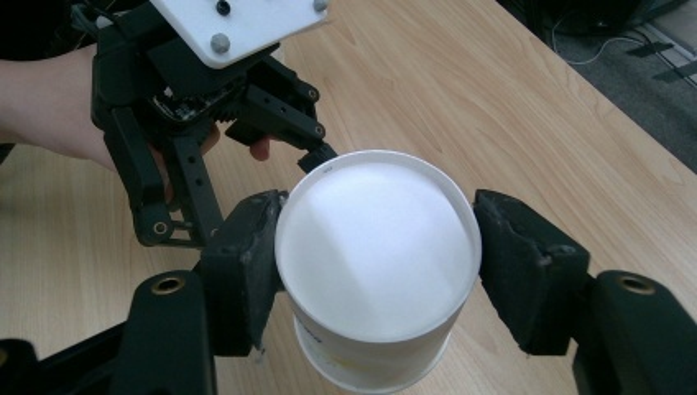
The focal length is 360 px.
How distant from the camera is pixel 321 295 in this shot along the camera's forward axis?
0.08 m

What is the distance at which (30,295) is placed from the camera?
28.4cm

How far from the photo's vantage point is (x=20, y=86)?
17.6cm

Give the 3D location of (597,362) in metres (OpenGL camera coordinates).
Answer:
(0.045, -0.030, -0.064)

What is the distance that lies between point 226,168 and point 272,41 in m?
0.22

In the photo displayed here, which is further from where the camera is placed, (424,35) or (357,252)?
(424,35)

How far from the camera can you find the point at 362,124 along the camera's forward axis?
358 millimetres

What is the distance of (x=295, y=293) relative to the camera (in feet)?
0.27

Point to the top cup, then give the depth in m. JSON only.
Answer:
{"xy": [378, 247], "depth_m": 0.089}

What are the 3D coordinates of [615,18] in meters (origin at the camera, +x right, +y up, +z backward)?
(1.002, 0.666, -1.327)

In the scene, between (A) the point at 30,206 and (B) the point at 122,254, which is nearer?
(B) the point at 122,254

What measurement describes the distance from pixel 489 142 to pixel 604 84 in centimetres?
125.7

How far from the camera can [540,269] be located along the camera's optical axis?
0.230 feet

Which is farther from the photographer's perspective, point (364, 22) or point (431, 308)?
point (364, 22)

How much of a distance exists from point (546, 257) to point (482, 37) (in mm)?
416

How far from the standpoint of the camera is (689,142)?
1140 millimetres

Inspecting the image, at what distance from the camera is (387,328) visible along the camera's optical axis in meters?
0.08

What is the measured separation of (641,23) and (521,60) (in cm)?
147.4
